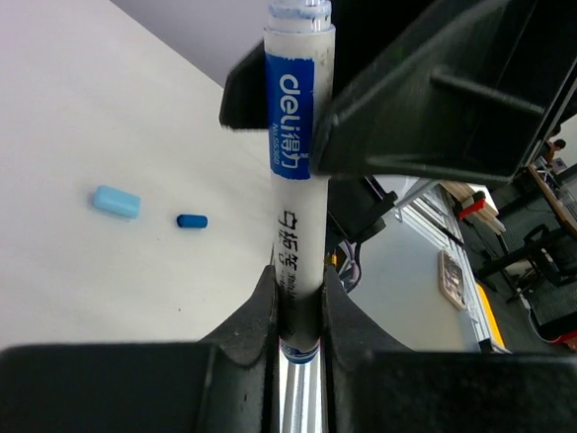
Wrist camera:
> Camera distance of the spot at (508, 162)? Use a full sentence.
The spot at (508, 162) sits 11.7 centimeters from the camera.
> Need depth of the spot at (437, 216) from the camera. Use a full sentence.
The distance from the camera to the spot at (437, 216) is 101.9 centimeters.
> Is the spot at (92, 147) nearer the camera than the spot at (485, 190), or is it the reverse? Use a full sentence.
Between the spot at (92, 147) and the spot at (485, 190), the one more in the foreground is the spot at (92, 147).
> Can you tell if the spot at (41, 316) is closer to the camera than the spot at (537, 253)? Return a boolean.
true
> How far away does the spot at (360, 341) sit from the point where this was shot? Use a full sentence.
The estimated depth of the spot at (360, 341) from the camera is 7.8 centimeters.
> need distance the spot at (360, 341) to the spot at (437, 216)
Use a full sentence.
The straight-line distance between the spot at (360, 341) and the spot at (437, 216) is 101.6 centimeters.
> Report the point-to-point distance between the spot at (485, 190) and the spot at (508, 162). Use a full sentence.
The 3D distance between the spot at (485, 190) and the spot at (508, 162) comes to 116.9 centimeters.
